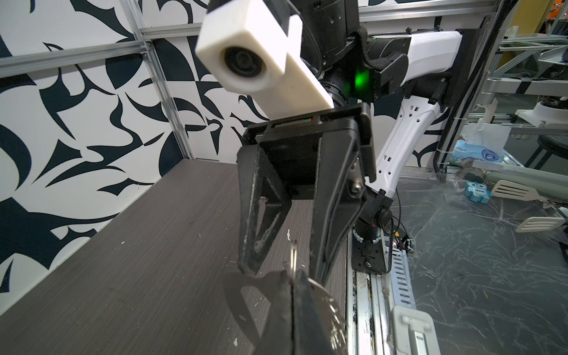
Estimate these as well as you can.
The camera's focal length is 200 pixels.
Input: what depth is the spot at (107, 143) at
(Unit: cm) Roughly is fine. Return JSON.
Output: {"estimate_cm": 62}
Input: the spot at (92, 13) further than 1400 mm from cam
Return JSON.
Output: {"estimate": false}
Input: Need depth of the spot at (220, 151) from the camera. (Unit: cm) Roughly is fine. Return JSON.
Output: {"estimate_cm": 90}
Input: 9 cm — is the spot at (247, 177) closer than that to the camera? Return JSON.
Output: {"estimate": false}
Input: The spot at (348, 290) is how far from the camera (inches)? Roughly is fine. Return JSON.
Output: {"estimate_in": 16}
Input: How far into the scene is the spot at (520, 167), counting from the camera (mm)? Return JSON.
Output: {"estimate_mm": 560}
